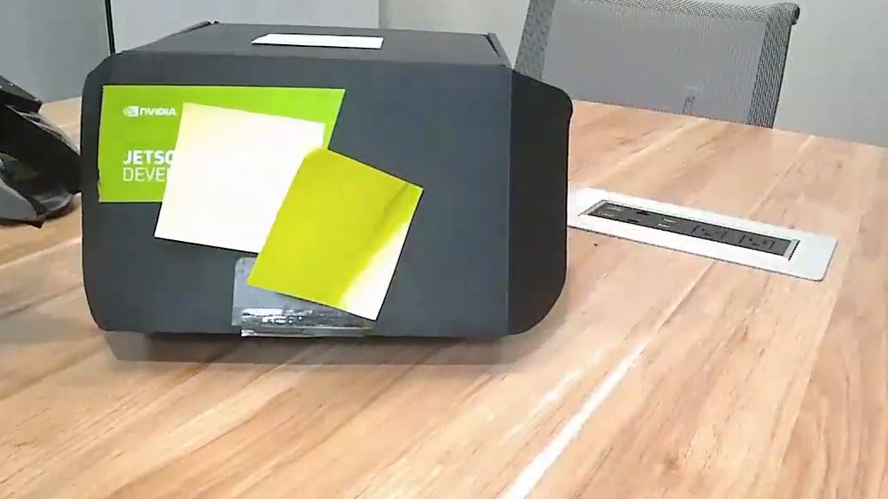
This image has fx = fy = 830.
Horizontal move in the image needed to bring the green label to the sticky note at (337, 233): right.
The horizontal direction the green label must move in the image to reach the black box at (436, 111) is right.
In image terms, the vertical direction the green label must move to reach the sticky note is down.
